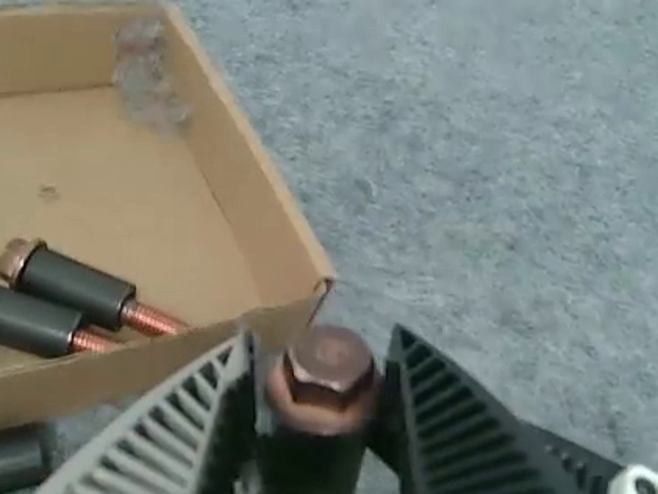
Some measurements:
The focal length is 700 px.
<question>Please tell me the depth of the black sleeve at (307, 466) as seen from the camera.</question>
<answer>Roughly 0.114m.</answer>
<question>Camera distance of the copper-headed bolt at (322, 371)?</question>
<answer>Depth: 0.104m.</answer>
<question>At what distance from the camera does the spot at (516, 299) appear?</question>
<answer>Depth: 0.297m.</answer>
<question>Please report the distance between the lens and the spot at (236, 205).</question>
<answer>Approximately 0.273m.</answer>
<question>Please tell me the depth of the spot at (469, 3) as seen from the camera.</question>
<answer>Approximately 0.477m.</answer>
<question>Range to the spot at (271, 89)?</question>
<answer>It's roughly 0.357m from the lens.</answer>
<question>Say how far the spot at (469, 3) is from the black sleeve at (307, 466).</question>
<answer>The distance is about 0.424m.</answer>
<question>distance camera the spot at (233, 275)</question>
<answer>0.266m from the camera.</answer>
